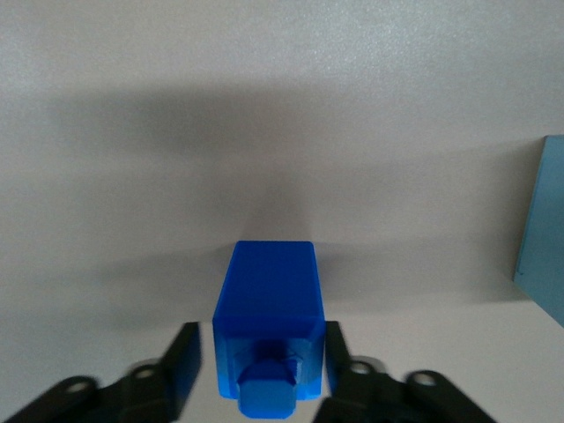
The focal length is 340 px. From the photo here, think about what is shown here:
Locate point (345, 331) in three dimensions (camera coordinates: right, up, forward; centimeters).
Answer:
(3.9, -7.8, 22.0)

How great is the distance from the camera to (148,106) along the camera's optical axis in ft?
0.550

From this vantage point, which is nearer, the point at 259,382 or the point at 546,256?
the point at 259,382

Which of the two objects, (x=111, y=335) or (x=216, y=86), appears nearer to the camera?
(x=216, y=86)

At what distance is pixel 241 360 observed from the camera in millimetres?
133

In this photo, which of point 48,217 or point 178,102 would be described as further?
point 48,217

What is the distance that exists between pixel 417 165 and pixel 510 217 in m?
0.065

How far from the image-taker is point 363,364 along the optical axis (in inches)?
4.16

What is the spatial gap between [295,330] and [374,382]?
41 millimetres

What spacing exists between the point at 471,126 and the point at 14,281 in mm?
276

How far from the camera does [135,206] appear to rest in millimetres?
187

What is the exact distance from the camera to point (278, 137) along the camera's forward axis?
17.4 centimetres

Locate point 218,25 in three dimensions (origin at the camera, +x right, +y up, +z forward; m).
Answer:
(-0.031, 0.086, 0.154)

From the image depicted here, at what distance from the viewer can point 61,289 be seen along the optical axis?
20.7 cm

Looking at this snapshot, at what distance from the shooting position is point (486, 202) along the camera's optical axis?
0.613 ft

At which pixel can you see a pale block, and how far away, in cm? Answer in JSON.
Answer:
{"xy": [541, 225], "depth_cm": 17.9}

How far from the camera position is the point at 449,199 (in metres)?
0.186

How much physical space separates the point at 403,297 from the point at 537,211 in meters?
0.087
